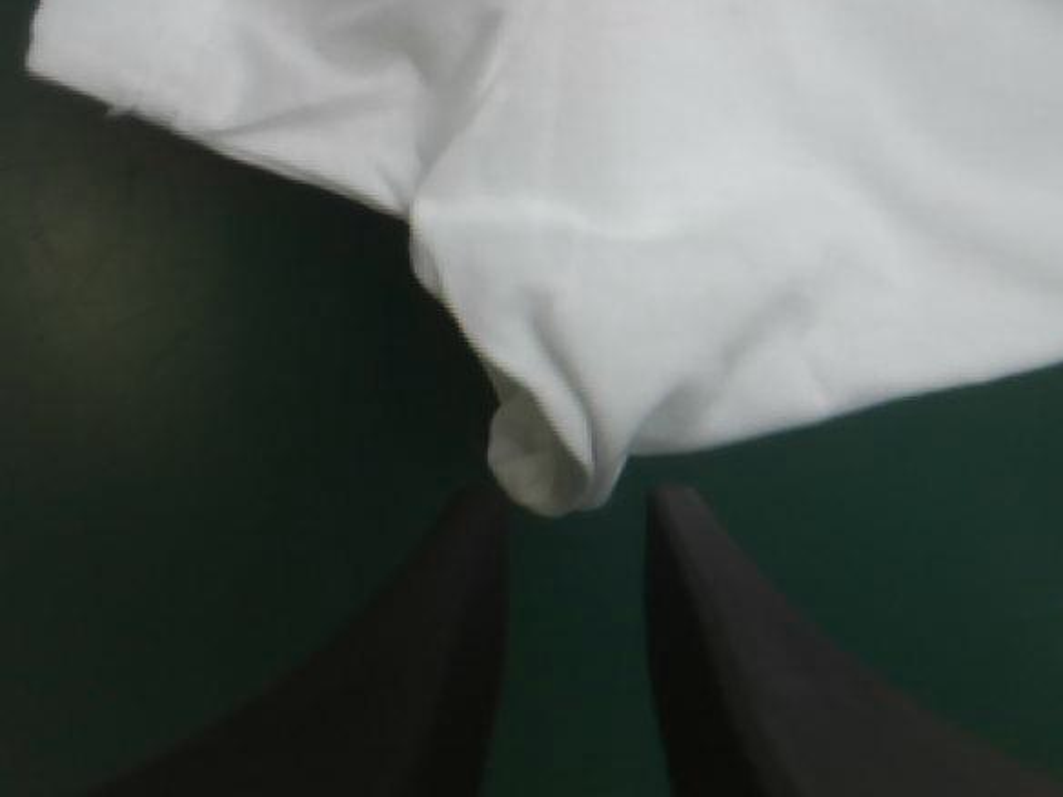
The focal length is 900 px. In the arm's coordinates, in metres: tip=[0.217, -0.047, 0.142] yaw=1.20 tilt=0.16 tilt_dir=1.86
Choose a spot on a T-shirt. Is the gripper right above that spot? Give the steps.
T-shirt: pixel (545, 453)
Spot straight below the gripper: (551, 425)
Error right in the image ≈ -0.001 m
Error up in the image ≈ -0.008 m
Image right, in the arm's axes = (cos(yaw), sin(yaw)) = (cos(1.20), sin(1.20)) = (0.362, 0.932)
Image up, in the arm's axes = (-sin(yaw), cos(yaw)) = (-0.932, 0.362)
Move = error right · image right + error up · image up = -0.001 · (0.362, 0.932) + (-0.008) · (-0.932, 0.362) = (0.007, -0.004) m
Target = tip + move = (0.217, -0.047) + (0.007, -0.004) = (0.224, -0.051) m
Distance to move = √(0.007² + (-0.004)²) = 0.008 m
Lined up (within 0.02 m)? 0.008 < 0.02, so yes
